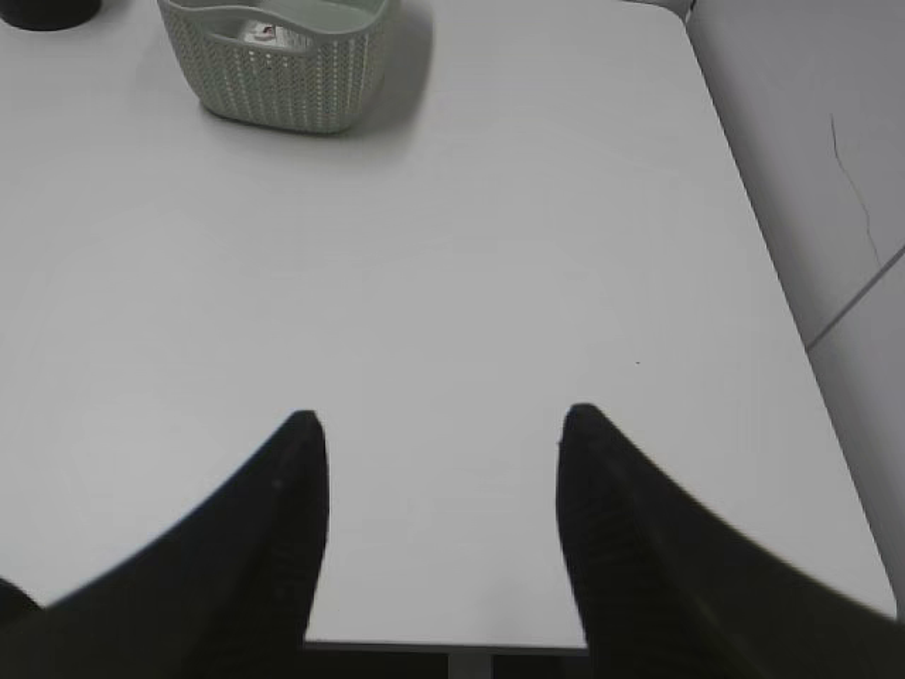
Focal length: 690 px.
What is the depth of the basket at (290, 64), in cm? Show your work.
True span ≈ 13.5 cm
Edge pixels: (180, 66), (383, 66)
Span in the image = 383 − 180 = 203 px
Depth = focal length × true span / span in the image = 690 × 13.5 / 203 = 45.9 cm
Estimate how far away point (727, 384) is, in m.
0.412
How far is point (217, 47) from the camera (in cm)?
44.1
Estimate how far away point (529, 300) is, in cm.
43.2
